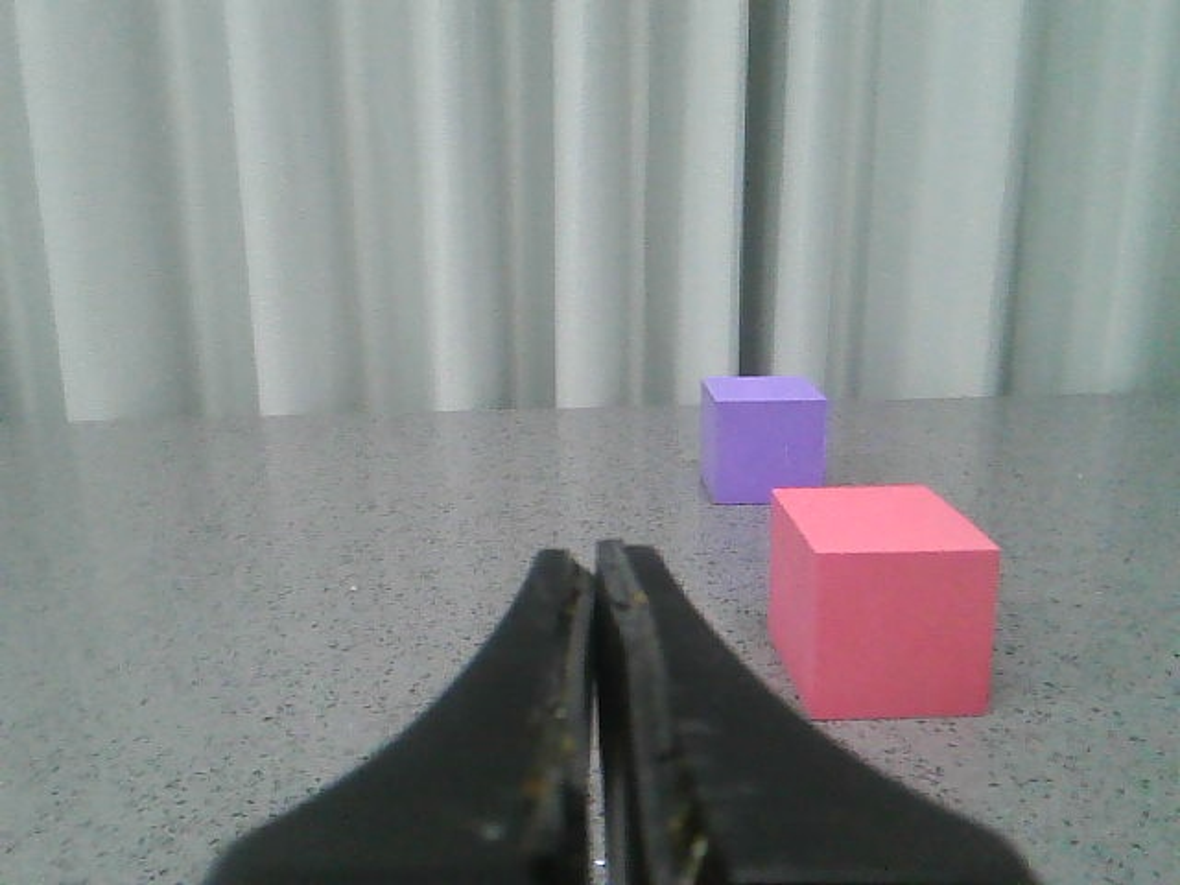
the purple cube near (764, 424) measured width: 0.068m
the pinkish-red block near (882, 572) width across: 0.081m
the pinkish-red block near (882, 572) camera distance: 0.291m
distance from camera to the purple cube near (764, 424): 0.491m
